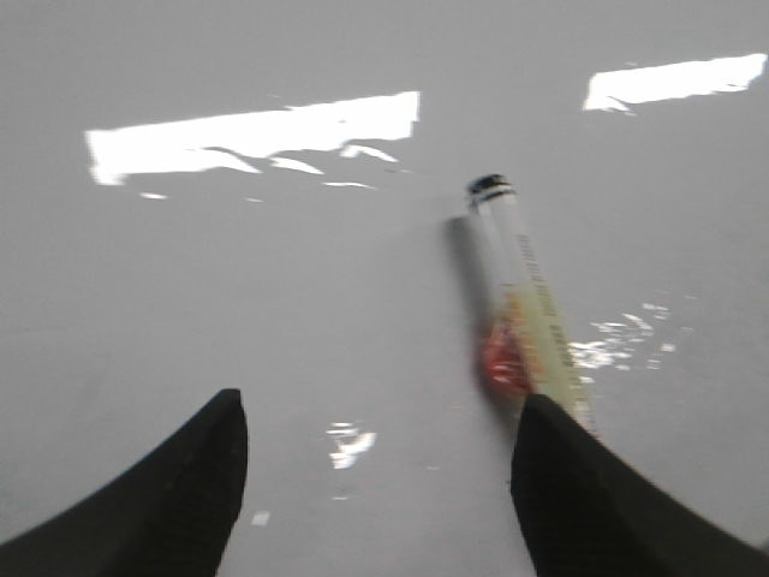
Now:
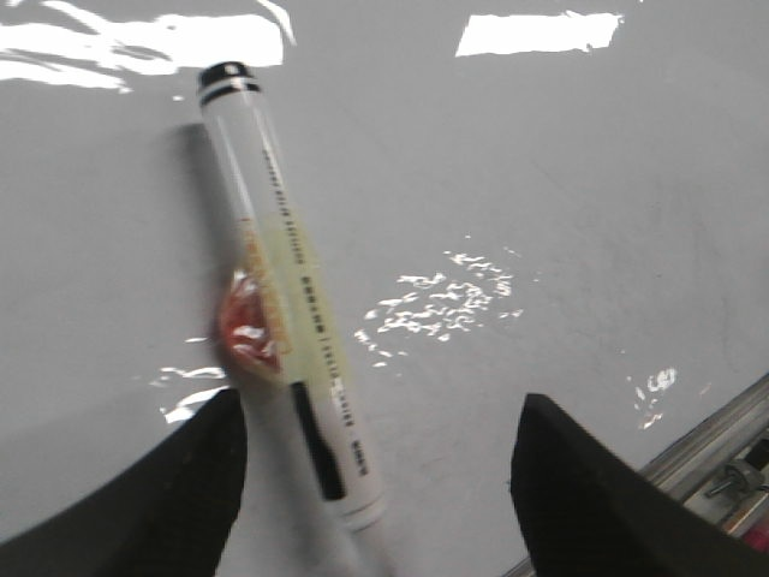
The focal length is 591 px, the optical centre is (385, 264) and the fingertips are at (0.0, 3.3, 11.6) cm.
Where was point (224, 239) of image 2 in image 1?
[479, 300]
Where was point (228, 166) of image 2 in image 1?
[493, 247]
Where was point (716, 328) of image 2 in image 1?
out of view
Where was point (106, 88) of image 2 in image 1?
[397, 197]
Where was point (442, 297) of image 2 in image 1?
[640, 341]
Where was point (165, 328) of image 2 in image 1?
[444, 363]
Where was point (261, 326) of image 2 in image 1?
[519, 362]
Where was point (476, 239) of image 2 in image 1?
[665, 292]
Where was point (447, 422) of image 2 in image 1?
[655, 448]
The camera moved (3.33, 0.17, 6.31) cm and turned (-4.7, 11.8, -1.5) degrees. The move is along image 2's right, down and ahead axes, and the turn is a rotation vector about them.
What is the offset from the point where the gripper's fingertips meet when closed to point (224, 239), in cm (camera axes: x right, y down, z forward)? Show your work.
In image 1: (479, 300)
Lens distortion: small
With the camera's turn undone = (479, 300) rotated by (4.7, -11.8, 1.5) degrees = (356, 252)
Parallax in x = 356 - 224 = 132 px
Pixels from centre = 356 - 385 = -29 px
Depth = (focal length * move right - pixels from centre * move ahead) / parallax = (591 * 3.33 - (-29) * 6.31) / 132 = (1968.03 - (-182.99)) / 132 = 2151.02 / 132 = 16.3 cm
Right of the camera = (x - centre x) * depth / focal length = (224 - 385) * 16.3 / 591 = -4.4 cm
Down from the camera = (y - centre y) * depth / focal length = (239 - 264) * 16.3 / 591 = -0.7 cm
From the fingertips = (right, down, depth) - fingertips = (-4.4, -0.7, 16.3) - (0.0, 3.3, 11.6) = (-4.4, -4.0, 4.7) cm
Would the fingertips close on that exact spot? no
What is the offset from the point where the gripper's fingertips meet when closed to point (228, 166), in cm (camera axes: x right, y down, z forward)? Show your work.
In image 1: (493, 247)
Lens distortion: small
With the camera's turn undone = (493, 247) rotated by (4.7, -11.8, 1.5) degrees = (371, 200)
Parallax in x = 371 - 228 = 143 px
Pixels from centre = 371 - 385 = -14 px
Depth = (focal length * move right - pixels from centre * move ahead) / parallax = (591 * 3.33 - (-14) * 6.31) / 143 = (1968.03 - (-88.34)) / 143 = 2056.37 / 143 = 14.4 cm
Right of the camera = (x - centre x) * depth / focal length = (228 - 385) * 14.4 / 591 = -3.8 cm
Down from the camera = (y - centre y) * depth / focal length = (166 - 264) * 14.4 / 591 = -2.4 cm
From the fingertips = (right, down, depth) - fingertips = (-3.8, -2.4, 14.4) - (0.0, 3.3, 11.6) = (-3.8, -5.7, 2.8) cm
Would the fingertips close on that exact spot? no
